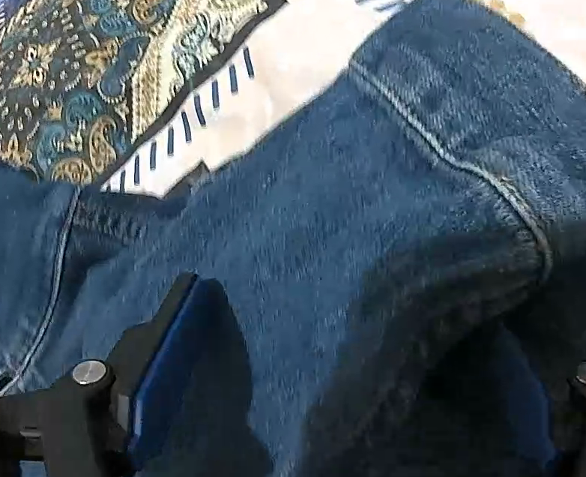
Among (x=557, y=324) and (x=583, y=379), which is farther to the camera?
(x=557, y=324)

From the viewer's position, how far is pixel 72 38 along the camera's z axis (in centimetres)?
22.3

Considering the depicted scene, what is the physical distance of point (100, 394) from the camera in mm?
77

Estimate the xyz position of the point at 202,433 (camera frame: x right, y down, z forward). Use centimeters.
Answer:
(-2.4, 5.1, 11.1)

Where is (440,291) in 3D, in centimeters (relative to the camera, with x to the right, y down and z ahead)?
(2.9, 1.1, 8.8)

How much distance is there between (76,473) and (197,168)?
0.150 m

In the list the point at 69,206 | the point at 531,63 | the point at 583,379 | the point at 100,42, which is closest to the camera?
the point at 583,379

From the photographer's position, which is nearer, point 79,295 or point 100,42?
point 79,295

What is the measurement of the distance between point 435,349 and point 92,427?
7.1cm

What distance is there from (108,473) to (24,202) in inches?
5.94

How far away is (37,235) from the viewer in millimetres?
175

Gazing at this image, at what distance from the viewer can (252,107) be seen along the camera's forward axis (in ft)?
0.611

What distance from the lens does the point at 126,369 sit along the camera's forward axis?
0.275 ft

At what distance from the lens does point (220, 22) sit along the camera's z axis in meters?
0.199

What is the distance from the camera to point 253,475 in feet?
0.345

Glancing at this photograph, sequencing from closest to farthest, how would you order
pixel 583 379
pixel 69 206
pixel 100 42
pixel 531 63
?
pixel 583 379 → pixel 531 63 → pixel 69 206 → pixel 100 42

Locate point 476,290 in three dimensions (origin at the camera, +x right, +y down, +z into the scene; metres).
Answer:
(0.037, 0.011, 0.088)

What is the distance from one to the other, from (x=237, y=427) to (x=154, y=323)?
1.39 inches

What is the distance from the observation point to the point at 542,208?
8.0 centimetres

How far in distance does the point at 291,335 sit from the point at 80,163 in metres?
0.161

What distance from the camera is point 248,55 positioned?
190 millimetres

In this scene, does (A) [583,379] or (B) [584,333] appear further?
(B) [584,333]
